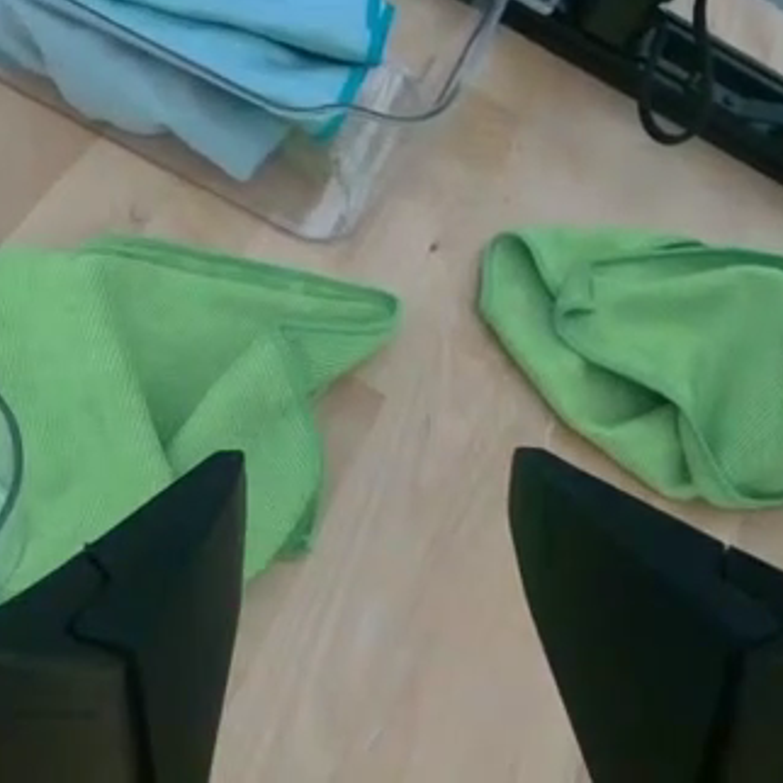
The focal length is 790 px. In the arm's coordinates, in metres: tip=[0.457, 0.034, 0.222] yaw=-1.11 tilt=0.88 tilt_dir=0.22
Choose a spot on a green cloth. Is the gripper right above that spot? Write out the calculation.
Green cloth: pixel (718, 356)
Spot straight below the gripper: (181, 675)
Offset right in the image ≈ 0.242 m
Offset up in the image ≈ 0.145 m
Image right, in the arm's axes = (cos(yaw), sin(yaw)) = (cos(-1.11), sin(-1.11)) = (0.445, -0.896)
Image up, in the arm's axes = (-sin(yaw), cos(yaw)) = (0.896, 0.445)
Move = offset right * image right + offset up * image up = 0.242 * (0.445, -0.896) + 0.145 * (0.896, 0.445) = (0.238, -0.152) m
Goal = tip + move = (0.457, 0.034) + (0.238, -0.152) = (0.695, -0.118) m
Distance to move = sqrt(0.238^2 + (-0.152)^2) = 0.282 m
Lined up (within 0.02 m)? 0.282 >= 0.02, so no
